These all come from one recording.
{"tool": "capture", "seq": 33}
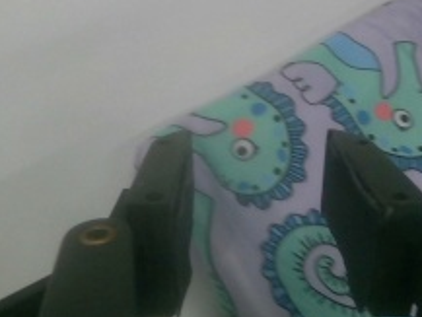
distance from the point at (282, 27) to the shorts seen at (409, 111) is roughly 2.8 inches
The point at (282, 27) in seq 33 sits 8.0 inches from the camera.
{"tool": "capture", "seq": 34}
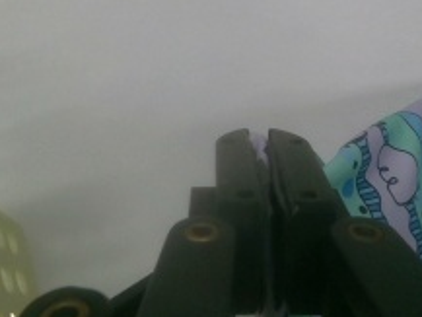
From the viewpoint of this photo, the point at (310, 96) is 8.4 inches away.
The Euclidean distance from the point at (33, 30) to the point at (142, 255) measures 5.0 inches.
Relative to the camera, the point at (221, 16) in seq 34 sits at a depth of 8.8 inches.
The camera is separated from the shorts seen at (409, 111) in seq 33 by 7.4 inches.
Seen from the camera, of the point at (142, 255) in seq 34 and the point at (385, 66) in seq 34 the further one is the point at (385, 66) in seq 34.
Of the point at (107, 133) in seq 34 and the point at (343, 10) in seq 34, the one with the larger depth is the point at (343, 10) in seq 34.
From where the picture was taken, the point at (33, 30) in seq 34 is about 8.3 inches away.
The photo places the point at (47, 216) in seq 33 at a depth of 5.8 inches.
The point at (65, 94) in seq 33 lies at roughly 6.7 inches from the camera.
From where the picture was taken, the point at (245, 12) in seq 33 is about 8.0 inches away.
